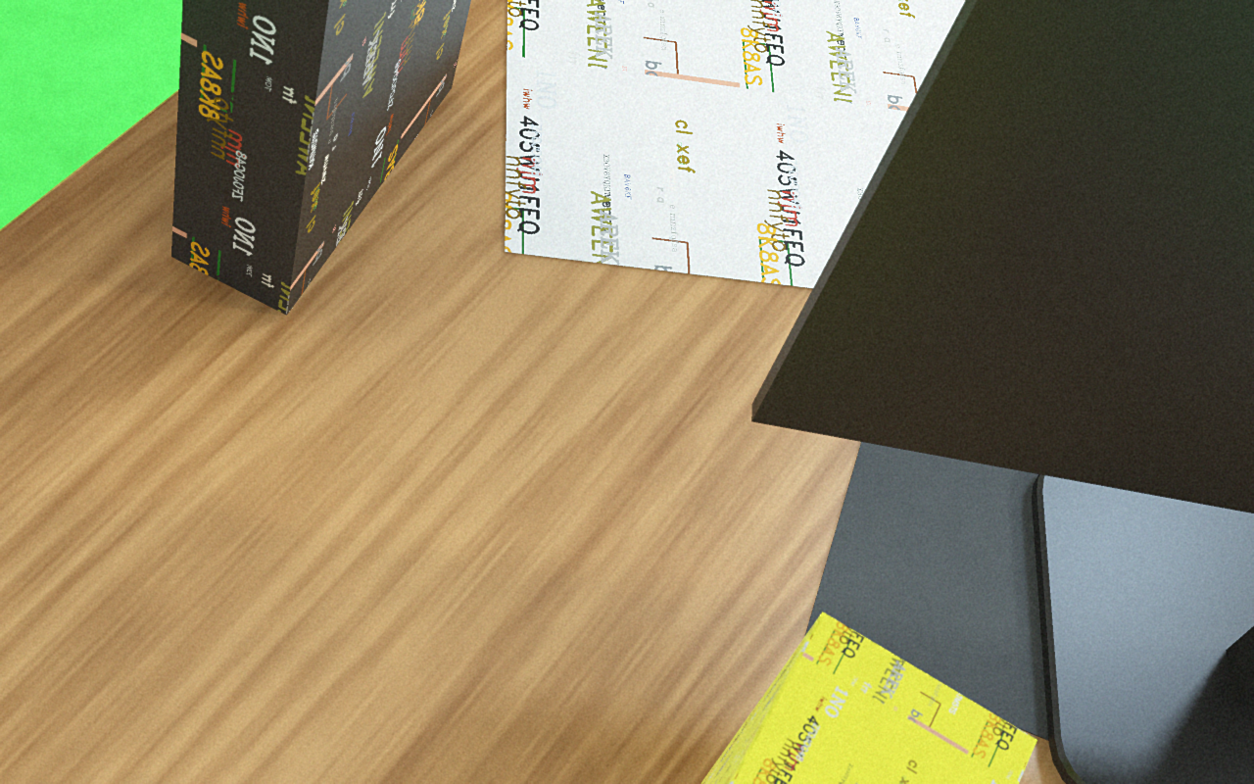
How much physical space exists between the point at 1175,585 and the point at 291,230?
0.413 meters

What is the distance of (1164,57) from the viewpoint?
1.699 ft

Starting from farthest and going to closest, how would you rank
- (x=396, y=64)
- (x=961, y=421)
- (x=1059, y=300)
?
1. (x=396, y=64)
2. (x=961, y=421)
3. (x=1059, y=300)

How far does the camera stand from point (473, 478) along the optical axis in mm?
777

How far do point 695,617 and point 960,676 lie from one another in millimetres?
116

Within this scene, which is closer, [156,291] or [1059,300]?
[1059,300]

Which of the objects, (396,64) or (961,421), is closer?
(961,421)

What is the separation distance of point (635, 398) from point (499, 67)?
197 millimetres

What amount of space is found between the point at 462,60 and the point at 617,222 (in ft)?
0.386

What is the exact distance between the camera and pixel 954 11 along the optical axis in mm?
1005

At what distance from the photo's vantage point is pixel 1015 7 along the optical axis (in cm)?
50.6

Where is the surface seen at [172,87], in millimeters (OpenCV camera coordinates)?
(-474, -318, 1930)

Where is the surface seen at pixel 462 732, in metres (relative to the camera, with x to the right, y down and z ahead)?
(-0.063, 0.132, 0.715)

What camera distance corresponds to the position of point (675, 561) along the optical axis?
2.553ft

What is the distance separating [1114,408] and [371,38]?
31.4 cm

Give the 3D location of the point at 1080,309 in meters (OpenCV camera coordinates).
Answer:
(0.151, -0.028, 0.615)

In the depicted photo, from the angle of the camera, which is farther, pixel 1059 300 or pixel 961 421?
pixel 961 421

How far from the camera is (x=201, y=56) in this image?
69.4cm

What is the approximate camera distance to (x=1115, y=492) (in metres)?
0.838

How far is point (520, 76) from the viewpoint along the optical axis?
0.906m

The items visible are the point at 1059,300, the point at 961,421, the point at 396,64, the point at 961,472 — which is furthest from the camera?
the point at 961,472

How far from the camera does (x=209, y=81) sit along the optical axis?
703 millimetres

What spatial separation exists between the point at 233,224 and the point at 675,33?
0.285 metres
